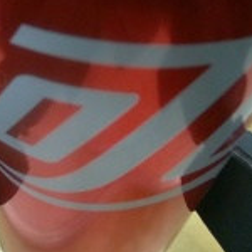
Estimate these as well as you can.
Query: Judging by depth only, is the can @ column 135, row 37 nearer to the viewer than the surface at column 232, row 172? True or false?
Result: true
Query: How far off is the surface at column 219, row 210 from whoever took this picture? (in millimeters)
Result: about 92 mm
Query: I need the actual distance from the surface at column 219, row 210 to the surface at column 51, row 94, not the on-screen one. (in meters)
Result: about 0.058 m
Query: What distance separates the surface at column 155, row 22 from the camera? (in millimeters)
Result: about 41 mm
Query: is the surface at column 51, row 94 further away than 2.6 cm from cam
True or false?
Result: true
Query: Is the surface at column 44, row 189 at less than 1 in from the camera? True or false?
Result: false
